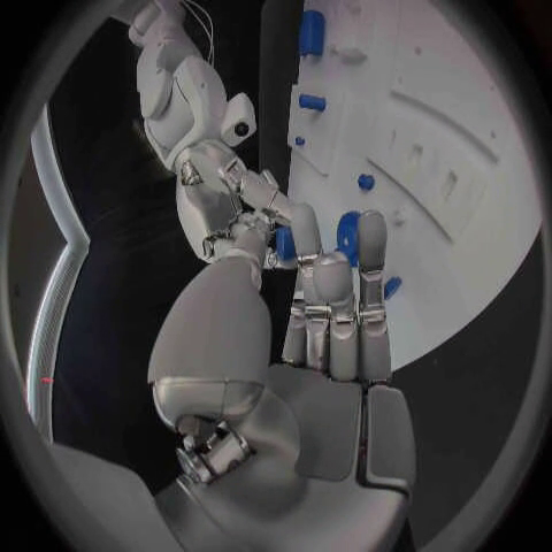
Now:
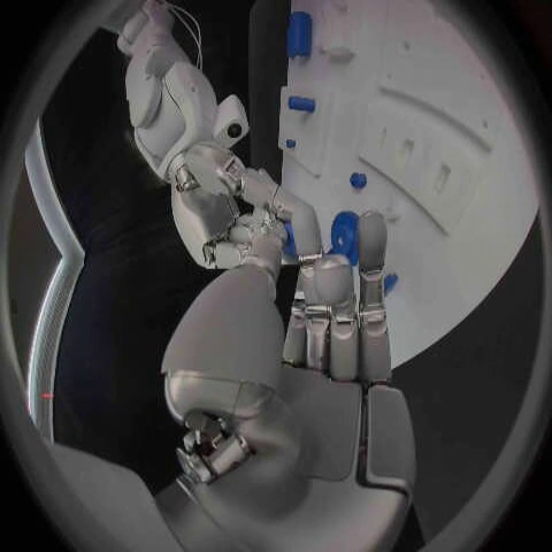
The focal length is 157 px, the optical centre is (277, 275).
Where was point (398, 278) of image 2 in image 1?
[402, 282]
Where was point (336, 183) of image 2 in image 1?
[344, 183]
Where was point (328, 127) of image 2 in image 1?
[338, 127]
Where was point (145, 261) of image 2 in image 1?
[150, 251]
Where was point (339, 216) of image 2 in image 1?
[345, 217]
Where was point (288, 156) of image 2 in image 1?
[296, 154]
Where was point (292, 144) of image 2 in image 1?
[301, 142]
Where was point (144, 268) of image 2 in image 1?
[149, 258]
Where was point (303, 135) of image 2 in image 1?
[312, 133]
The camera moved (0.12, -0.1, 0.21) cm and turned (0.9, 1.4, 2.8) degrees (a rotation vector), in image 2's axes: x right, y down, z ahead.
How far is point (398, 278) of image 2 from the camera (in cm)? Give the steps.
Same point in image 1: (402, 282)
Lens distortion: too large to triangulate
Depth: about 14.1 cm
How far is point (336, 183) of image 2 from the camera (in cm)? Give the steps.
Same point in image 1: (344, 183)
Lens distortion: too large to triangulate
Depth: about 19.4 cm
